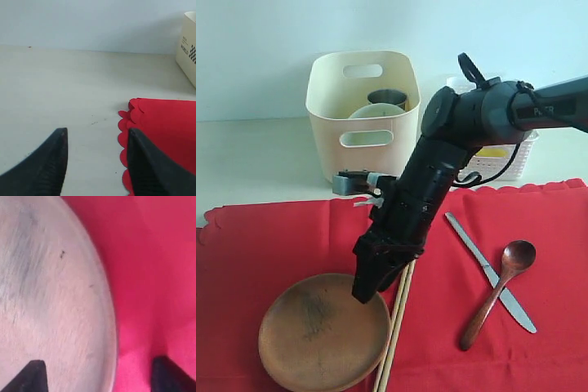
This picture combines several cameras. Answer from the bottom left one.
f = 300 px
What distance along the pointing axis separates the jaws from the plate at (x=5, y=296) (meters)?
Approximately 0.050 meters.
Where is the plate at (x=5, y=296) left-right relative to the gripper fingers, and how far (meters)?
Estimate: 0.049 meters to the left.
